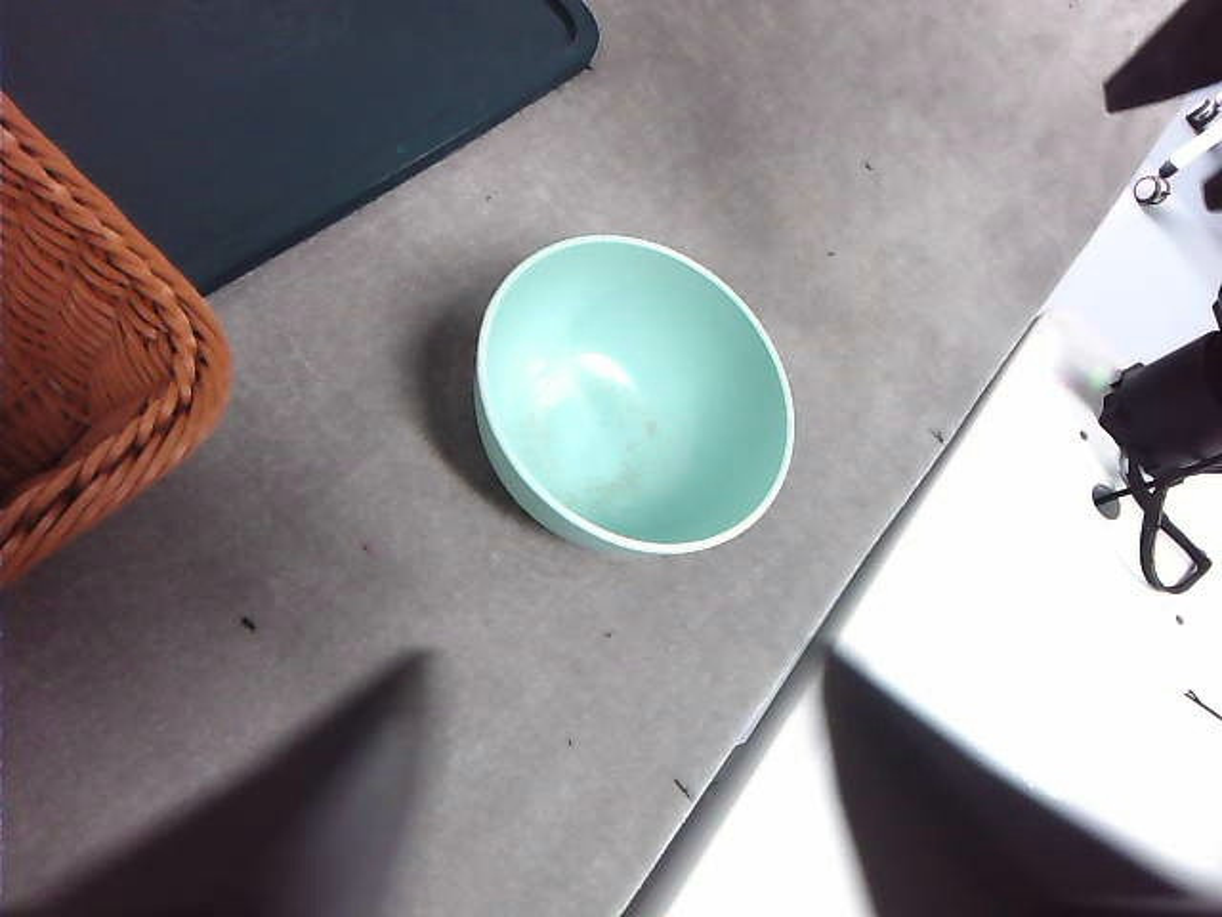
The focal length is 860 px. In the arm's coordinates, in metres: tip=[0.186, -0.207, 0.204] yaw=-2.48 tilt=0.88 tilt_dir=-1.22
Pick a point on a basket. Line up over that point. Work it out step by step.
Basket: pixel (117, 371)
Going straight down, the gripper lands at: (428, 797)
Gap right in the picture ≈ -0.107 m
Gap up in the picture ≈ 0.106 m
Picture right, in the arm's axes = (cos(yaw), sin(yaw)) = (cos(-2.48), sin(-2.48)) = (-0.789, -0.614)
Picture up, in the arm's axes = (-sin(yaw), cos(yaw)) = (0.614, -0.789)
Move = gap right × picture right + gap up × picture up = -0.107 × (-0.789, -0.614) + 0.106 × (0.614, -0.789) = (0.150, -0.018) m
New position = tip + move = (0.186, -0.207) + (0.150, -0.018) = (0.336, -0.225) m
Length of the move = √(0.150² + (-0.018)²) = 0.151 m
Already lined up (within 0.02 m)? 0.151 ≥ 0.02, so no
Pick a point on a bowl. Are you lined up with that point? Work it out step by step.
Bowl: pixel (634, 405)
Going straight down, the gripper lands at: (428, 797)
Gap right in the picture ≈ 0.069 m
Gap up in the picture ≈ 0.153 m
Picture right, in the arm's axes = (cos(yaw), sin(yaw)) = (cos(-2.48), sin(-2.48)) = (-0.789, -0.614)
Picture up, in the arm's axes = (-sin(yaw), cos(yaw)) = (0.614, -0.789)
Move = gap right × picture right + gap up × picture up = 0.069 × (-0.789, -0.614) + 0.153 × (0.614, -0.789) = (0.040, -0.163) m
New position = tip + move = (0.186, -0.207) + (0.040, -0.163) = (0.226, -0.370) m
Length of the move = √(0.040² + (-0.163)²) = 0.168 m
Lined up (within 0.02 m)? 0.168 ≥ 0.02, so no
